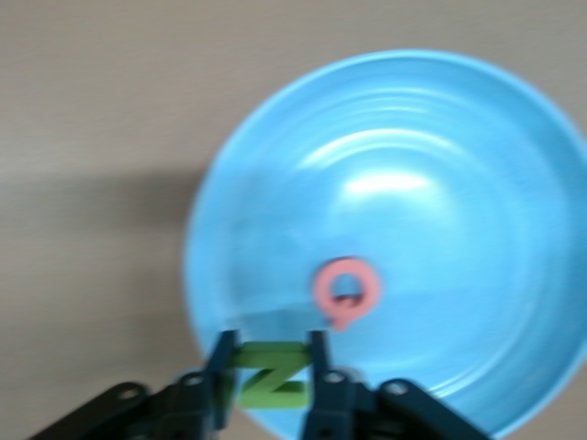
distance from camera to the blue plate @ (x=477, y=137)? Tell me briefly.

Maybe 17.2 centimeters.

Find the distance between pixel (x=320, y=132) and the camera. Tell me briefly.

Roughly 16.9 centimeters.

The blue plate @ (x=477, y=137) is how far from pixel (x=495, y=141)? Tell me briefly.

Somewhere around 0.9 centimeters.

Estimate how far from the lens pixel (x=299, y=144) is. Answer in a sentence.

It's roughly 16.9 centimeters from the lens.

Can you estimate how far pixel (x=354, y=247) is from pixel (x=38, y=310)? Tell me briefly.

About 17.0 centimeters apart.

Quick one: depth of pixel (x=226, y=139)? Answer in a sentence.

It's 17.6 centimeters away.

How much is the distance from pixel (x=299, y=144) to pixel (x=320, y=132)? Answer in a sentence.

It's about 1.2 centimeters.

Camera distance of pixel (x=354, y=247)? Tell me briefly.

Looks like 18.1 centimeters.

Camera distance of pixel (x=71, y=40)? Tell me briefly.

16.8 centimeters or so.

